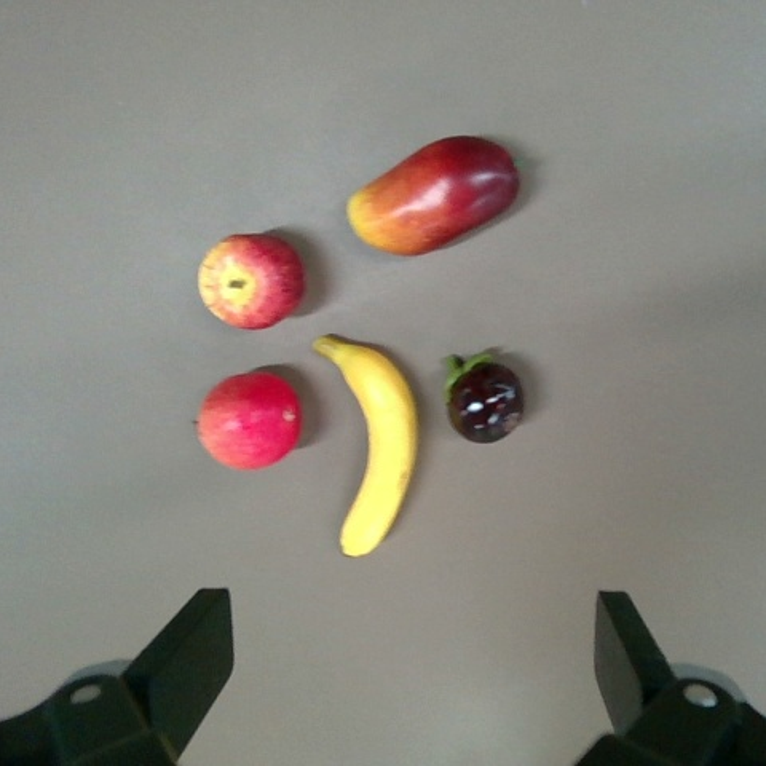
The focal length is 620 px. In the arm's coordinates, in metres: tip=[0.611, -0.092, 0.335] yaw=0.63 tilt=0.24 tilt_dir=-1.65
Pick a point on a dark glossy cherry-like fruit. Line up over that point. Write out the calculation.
Dark glossy cherry-like fruit: pixel (484, 390)
Spot straight below the gripper: (502, 363)
Error right in the image ≈ -0.011 m
Error up in the image ≈ -0.015 m
Image right, in the arm's axes = (cos(yaw), sin(yaw)) = (cos(0.63), sin(0.63)) = (0.808, 0.589)
Image up, in the arm's axes = (-sin(yaw), cos(yaw)) = (-0.589, 0.808)
Move = error right · image right + error up · image up = -0.011 · (0.808, 0.589) + (-0.015) · (-0.589, 0.808) = (0.000, -0.019) m
Goal = tip + move = (0.611, -0.092) + (0.000, -0.019) = (0.611, -0.111) m
Distance to move = √(0.000² + (-0.019)²) = 0.019 m
Lined up before moving (within 0.02 m)? 0.019 < 0.02, so yes
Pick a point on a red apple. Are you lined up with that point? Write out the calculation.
Red apple: pixel (249, 415)
Spot straight below the gripper: (502, 363)
Error right in the image ≈ -0.187 m
Error up in the image ≈ -0.034 m
Image right, in the arm's axes = (cos(yaw), sin(yaw)) = (cos(0.63), sin(0.63)) = (0.808, 0.589)
Image up, in the arm's axes = (-sin(yaw), cos(yaw)) = (-0.589, 0.808)
Move = error right · image right + error up · image up = -0.187 · (0.808, 0.589) + (-0.034) · (-0.589, 0.808) = (-0.131, -0.138) m
Goal = tip + move = (0.611, -0.092) + (-0.131, -0.138) = (0.480, -0.230) m
Distance to move = √((-0.131)² + (-0.138)²) = 0.190 m
Lined up (within 0.02 m)? 0.190 ≥ 0.02, so no
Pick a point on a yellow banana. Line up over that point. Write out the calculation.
Yellow banana: pixel (377, 383)
Spot straight below the gripper: (502, 363)
Error right in the image ≈ -0.095 m
Error up in the image ≈ -0.016 m
Image right, in the arm's axes = (cos(yaw), sin(yaw)) = (cos(0.63), sin(0.63)) = (0.808, 0.589)
Image up, in the arm's axes = (-sin(yaw), cos(yaw)) = (-0.589, 0.808)
Move = error right · image right + error up · image up = -0.095 · (0.808, 0.589) + (-0.016) · (-0.589, 0.808) = (-0.067, -0.069) m
Goal = tip + move = (0.611, -0.092) + (-0.067, -0.069) = (0.544, -0.161) m
Distance to move = √((-0.067)² + (-0.069)²) = 0.096 m
Lined up before moving (within 0.02 m)? 0.096 ≥ 0.02, so no
